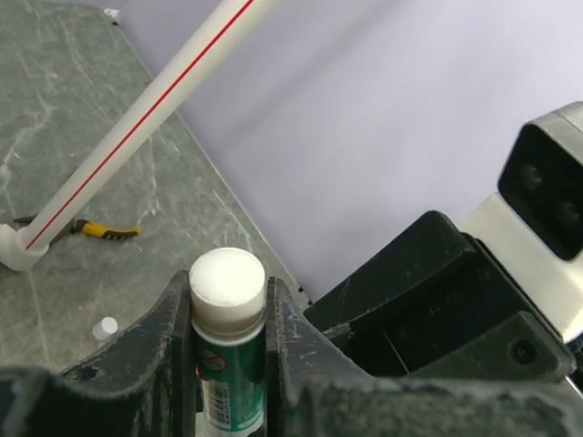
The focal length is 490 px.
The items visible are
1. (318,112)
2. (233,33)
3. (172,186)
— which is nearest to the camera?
(233,33)

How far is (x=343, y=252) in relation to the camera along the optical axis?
0.883 m

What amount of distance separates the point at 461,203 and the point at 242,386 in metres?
0.718

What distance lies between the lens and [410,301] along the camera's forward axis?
18.8cm

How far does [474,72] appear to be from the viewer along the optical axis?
0.723 meters

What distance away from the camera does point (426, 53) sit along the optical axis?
0.738 meters

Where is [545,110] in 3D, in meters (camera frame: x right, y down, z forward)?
(0.357, -0.152, 0.708)

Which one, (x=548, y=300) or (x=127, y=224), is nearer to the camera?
(x=548, y=300)

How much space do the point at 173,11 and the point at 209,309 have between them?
2.909ft

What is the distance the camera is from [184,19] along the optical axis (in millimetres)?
868

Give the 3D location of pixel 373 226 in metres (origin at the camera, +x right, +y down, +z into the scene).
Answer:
(0.140, 0.015, 0.847)

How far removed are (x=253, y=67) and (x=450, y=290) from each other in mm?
727

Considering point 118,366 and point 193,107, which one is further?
point 193,107

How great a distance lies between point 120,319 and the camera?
0.555 m

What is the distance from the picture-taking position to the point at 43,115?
0.622m

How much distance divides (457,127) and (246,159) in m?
0.368

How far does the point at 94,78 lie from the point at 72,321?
1.347ft

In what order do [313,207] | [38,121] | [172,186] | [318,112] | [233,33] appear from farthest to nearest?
1. [313,207]
2. [318,112]
3. [172,186]
4. [38,121]
5. [233,33]

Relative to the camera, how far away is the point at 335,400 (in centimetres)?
4.0

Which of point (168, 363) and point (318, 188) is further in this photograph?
point (318, 188)

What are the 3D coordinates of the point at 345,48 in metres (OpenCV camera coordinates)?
(0.085, -0.268, 0.777)

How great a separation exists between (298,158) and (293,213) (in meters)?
0.103

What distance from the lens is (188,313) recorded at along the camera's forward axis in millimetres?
114
